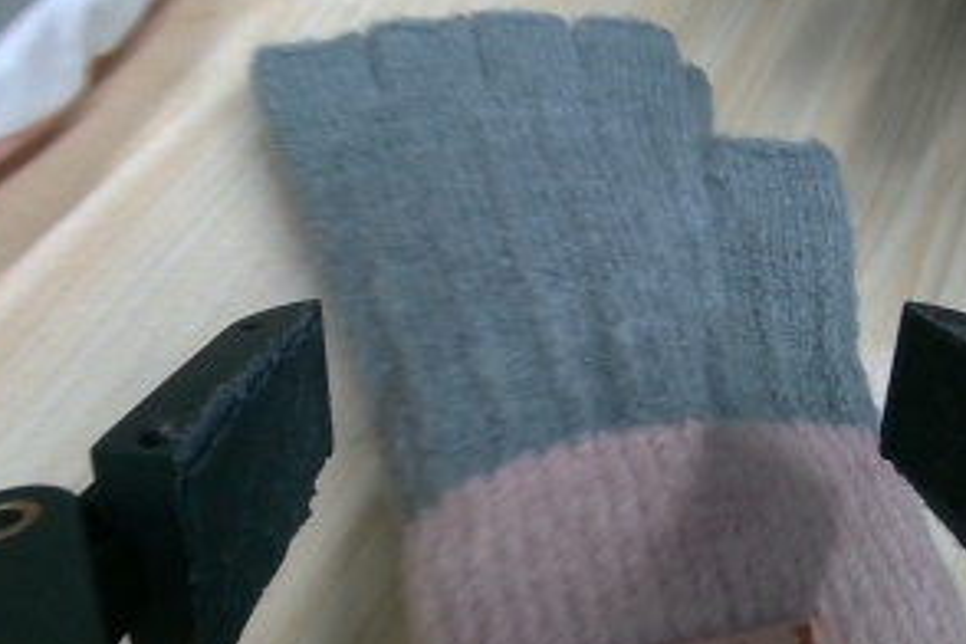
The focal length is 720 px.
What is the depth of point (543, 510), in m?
0.11
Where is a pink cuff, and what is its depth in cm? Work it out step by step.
Position in the image: (566, 533)
Edges: (409, 556), (938, 556)
Size in the image = 938 − 409 = 529 px
Real size ≈ 7.3 cm
Distance = focal length × real size ÷ size in the image = 720 × 7.3 ÷ 529 = 9.9 cm
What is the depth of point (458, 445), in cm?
11.6
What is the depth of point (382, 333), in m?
0.13
